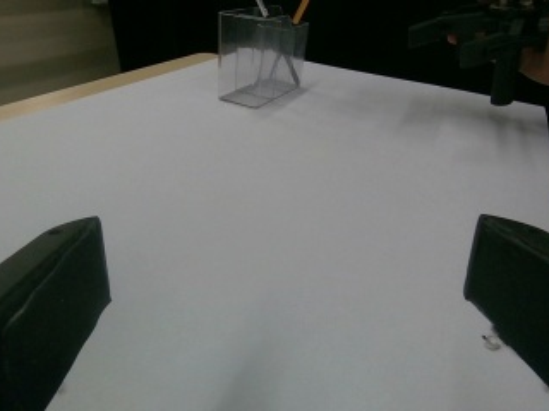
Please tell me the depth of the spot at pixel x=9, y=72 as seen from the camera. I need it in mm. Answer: 1344mm
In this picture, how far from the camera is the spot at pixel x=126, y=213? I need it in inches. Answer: 10.2in
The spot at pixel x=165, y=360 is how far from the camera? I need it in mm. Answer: 170mm
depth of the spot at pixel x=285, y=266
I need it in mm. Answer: 232mm
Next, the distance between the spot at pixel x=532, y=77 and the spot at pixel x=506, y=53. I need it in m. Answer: 0.073m
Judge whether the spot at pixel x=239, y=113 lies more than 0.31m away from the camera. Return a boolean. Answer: true
